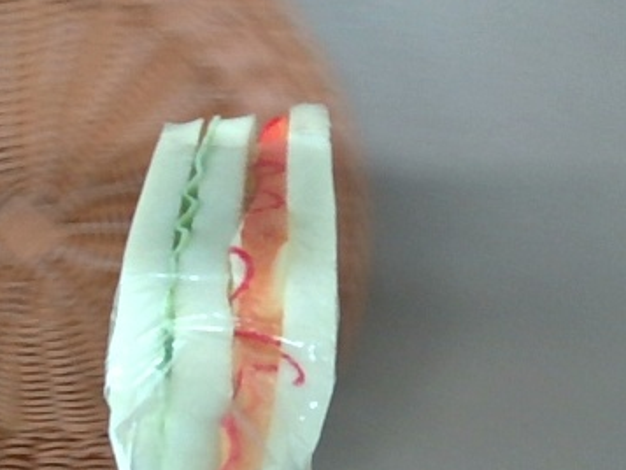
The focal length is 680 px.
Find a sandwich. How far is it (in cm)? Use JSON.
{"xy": [227, 356], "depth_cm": 12.9}
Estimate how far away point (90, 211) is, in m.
0.31
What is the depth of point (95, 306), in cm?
32.3
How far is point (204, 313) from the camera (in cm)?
13.3
